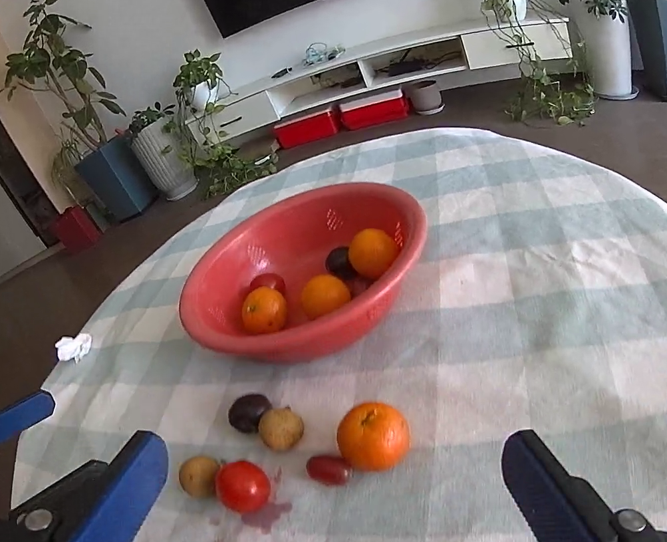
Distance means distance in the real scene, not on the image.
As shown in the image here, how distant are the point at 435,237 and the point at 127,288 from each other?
40.0 cm

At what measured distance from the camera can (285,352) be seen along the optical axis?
252mm

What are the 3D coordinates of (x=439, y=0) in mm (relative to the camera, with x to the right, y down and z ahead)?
(546, -1436, 1750)

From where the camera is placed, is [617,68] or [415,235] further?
[617,68]

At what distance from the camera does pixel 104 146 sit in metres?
2.165

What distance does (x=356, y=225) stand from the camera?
1.187ft

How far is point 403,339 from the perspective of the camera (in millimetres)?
270

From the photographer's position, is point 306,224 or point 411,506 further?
point 306,224

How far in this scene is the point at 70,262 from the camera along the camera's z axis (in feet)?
8.158

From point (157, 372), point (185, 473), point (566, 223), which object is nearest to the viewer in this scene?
point (185, 473)

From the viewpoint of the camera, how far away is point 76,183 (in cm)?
253.9

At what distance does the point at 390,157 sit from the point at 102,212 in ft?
9.094

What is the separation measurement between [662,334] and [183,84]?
2.325 m

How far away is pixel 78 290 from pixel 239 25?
5.696 ft

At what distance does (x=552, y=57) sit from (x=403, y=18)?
31.43 inches

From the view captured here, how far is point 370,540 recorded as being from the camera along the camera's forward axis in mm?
172

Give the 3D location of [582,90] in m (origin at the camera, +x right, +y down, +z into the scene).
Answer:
(1.156, -0.884, 1.523)

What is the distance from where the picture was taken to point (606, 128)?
1352 millimetres

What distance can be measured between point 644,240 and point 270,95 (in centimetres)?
200.8

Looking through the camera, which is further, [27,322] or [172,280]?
[27,322]

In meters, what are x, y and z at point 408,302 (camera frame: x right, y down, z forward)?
(0.055, 0.023, 0.297)

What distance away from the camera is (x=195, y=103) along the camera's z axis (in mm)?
2049

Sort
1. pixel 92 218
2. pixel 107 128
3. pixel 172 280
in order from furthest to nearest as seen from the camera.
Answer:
1. pixel 92 218
2. pixel 107 128
3. pixel 172 280
